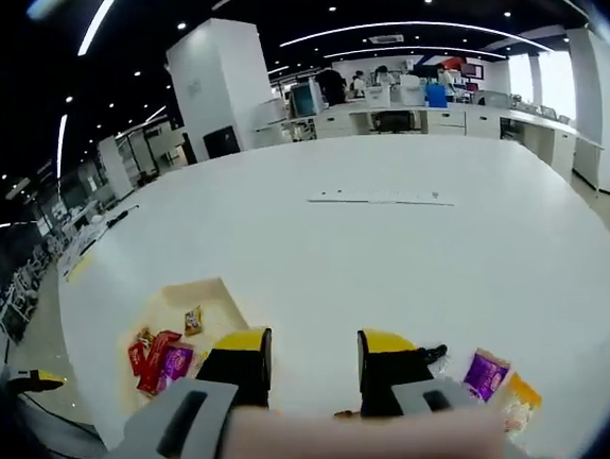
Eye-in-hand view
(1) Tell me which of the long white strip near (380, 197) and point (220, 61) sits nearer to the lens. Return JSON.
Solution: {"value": "long white strip near (380, 197)"}
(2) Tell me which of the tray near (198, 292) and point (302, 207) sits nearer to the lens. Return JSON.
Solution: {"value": "tray near (198, 292)"}
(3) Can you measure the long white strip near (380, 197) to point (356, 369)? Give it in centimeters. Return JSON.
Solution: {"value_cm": 32.4}
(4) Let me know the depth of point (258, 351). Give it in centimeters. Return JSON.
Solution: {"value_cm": 7.7}
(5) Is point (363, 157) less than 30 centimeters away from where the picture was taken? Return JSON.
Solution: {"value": false}
